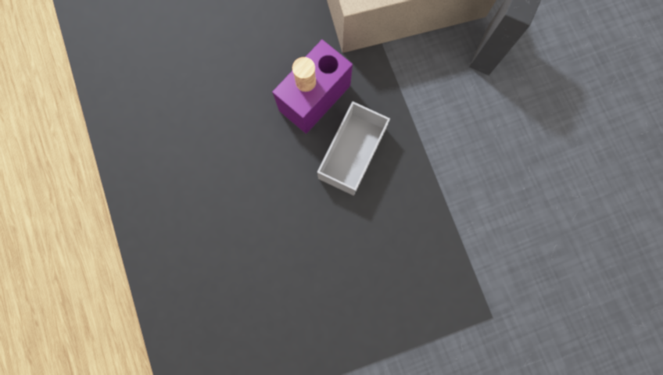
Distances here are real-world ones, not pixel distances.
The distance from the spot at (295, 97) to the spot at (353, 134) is 3.9 in.
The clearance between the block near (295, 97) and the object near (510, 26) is 6.4 in.
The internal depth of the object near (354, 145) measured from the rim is 1.5 in.
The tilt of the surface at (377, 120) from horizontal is 90°.
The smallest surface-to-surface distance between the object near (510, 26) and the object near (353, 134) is 5.7 in.
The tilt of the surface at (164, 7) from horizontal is 0°.
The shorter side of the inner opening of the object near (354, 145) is 1.9 in.
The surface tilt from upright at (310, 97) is 90°.
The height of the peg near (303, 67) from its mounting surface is 1.5 in.
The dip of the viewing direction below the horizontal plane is 80°.
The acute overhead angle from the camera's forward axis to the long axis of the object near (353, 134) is 26°.
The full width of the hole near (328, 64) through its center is 1.0 in.
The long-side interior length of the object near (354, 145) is 3.8 in.
